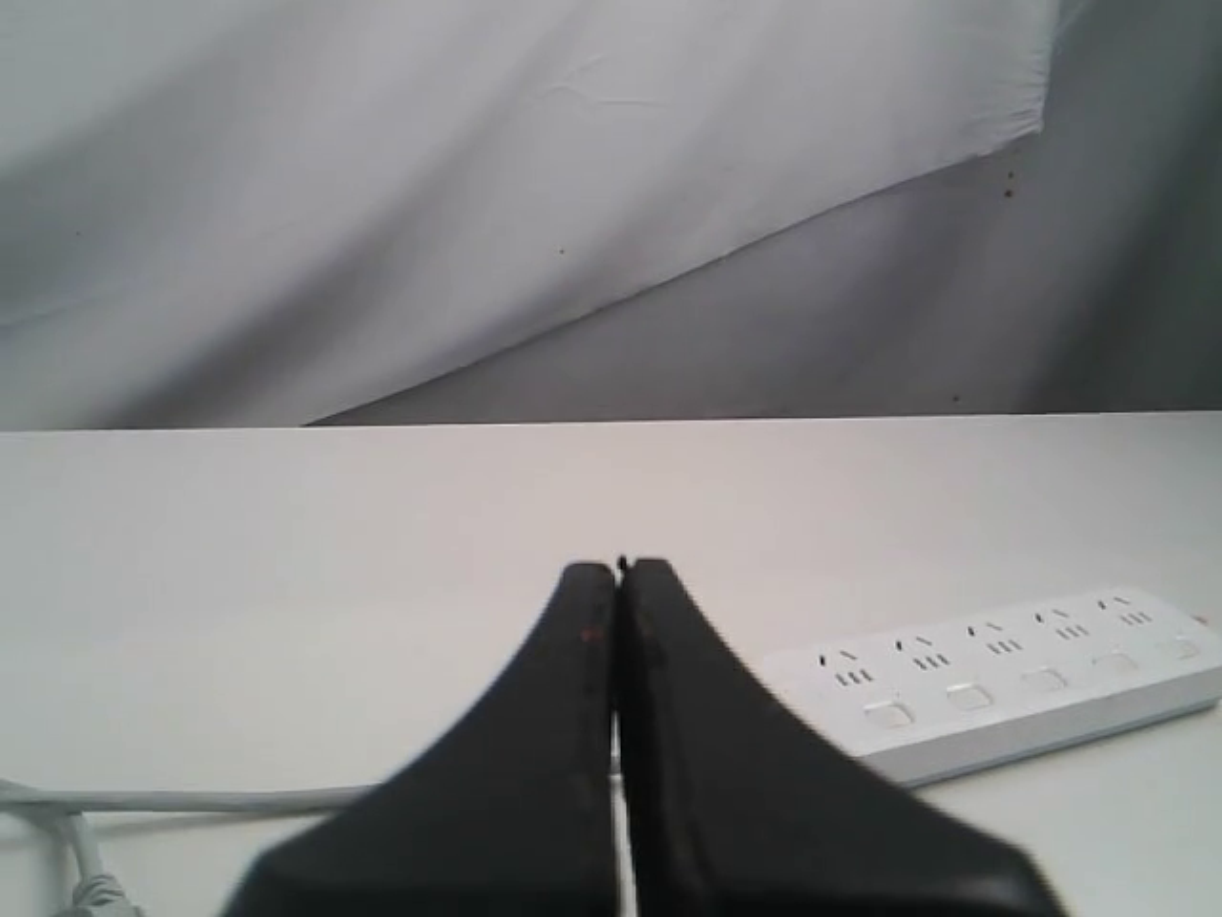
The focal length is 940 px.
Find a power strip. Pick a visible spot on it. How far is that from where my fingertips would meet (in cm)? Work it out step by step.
Where the fingertips would meet: at (620, 666), depth ~ 12.0 cm
Power strip: at (1011, 690), depth ~ 41.6 cm
Ahead = object depth - fingertip depth = 41.6 - 12.0 = 29.6 cm
Right of the fingertips ~ 17.5 cm
Down from the fingertips ~ 8.8 cm
Distance = sqrt(ahead**2 + right**2 + down**2) = sqrt(29.6**2 + 17.5**2 + 8.8**2) = 35.5 cm
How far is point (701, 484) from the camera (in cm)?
65.3
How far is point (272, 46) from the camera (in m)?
0.753
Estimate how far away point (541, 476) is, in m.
0.646
